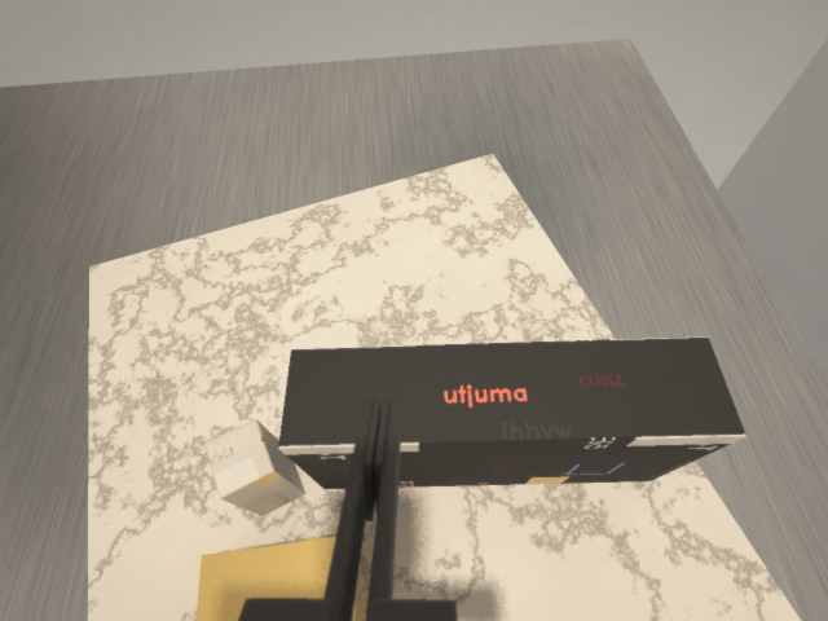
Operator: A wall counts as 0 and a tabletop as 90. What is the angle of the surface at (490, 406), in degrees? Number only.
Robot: 90
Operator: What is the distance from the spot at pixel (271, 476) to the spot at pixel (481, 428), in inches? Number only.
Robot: 4.5
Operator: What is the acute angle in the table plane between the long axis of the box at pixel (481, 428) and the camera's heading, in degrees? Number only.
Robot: 88
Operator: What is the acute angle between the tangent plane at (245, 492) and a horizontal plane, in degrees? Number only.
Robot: 89
